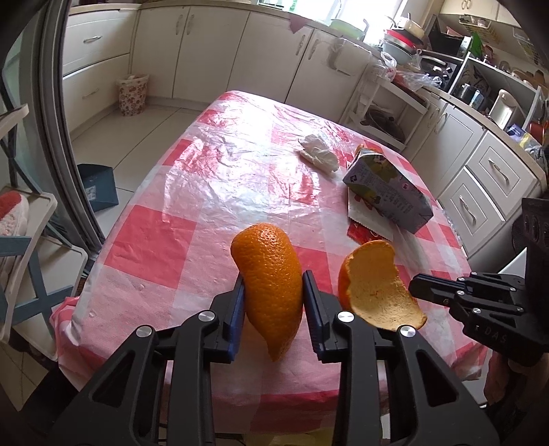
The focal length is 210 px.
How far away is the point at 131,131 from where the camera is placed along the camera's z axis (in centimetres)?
90.2

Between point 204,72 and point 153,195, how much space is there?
4.177 feet

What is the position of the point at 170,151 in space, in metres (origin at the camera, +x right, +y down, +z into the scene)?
(-0.109, -0.076, 0.198)

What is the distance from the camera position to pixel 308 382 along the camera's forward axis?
0.099m

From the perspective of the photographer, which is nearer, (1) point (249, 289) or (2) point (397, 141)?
(1) point (249, 289)

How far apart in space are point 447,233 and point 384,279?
300mm

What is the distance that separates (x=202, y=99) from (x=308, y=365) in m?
1.445

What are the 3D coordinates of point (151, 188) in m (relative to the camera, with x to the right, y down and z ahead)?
(-0.105, -0.030, 0.159)

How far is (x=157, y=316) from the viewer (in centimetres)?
10.0

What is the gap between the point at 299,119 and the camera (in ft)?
1.245

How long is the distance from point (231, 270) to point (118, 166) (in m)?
0.913

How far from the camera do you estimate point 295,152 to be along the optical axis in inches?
10.95

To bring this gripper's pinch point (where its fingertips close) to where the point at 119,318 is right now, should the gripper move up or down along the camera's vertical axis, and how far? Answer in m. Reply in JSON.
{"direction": "down", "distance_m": 0.020}

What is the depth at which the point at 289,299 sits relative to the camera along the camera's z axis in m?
0.100

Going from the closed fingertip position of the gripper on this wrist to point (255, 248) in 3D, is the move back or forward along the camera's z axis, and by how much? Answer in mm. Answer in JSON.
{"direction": "back", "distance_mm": 22}

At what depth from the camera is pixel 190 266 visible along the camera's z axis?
129mm

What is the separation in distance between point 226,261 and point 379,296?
0.358 feet

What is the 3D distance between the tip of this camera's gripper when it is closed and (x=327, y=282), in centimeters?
5.2

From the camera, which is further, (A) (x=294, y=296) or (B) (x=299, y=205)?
(B) (x=299, y=205)

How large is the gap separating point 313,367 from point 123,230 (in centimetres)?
15.9

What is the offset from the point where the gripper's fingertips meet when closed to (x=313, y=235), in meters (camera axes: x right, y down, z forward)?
(0.036, -0.024, 0.056)

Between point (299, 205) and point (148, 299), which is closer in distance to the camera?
point (148, 299)

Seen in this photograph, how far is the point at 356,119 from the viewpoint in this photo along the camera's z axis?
1032mm

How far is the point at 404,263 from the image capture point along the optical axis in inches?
7.99

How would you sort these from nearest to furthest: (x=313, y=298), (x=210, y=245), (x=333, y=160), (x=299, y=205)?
1. (x=313, y=298)
2. (x=210, y=245)
3. (x=299, y=205)
4. (x=333, y=160)

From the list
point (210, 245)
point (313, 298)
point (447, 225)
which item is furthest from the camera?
point (447, 225)

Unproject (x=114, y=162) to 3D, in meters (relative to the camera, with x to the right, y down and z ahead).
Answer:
(-0.715, -0.275, 0.730)
